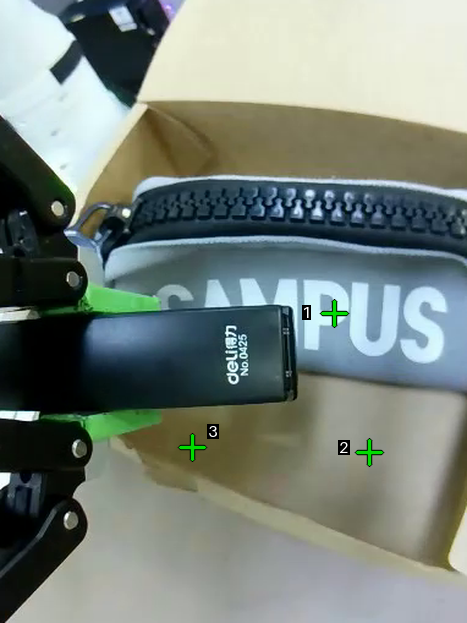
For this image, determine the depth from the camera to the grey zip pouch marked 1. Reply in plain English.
The picture puts the grey zip pouch marked 1 at a depth of 21.2cm.
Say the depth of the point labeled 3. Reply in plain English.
The picture puts the point labeled 3 at a depth of 24.6cm.
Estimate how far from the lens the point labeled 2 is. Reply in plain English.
From the lens, the point labeled 2 is about 21.7cm away.
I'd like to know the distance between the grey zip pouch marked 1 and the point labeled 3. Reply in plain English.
A straight line from the grey zip pouch marked 1 to the point labeled 3 would be 11.0cm long.
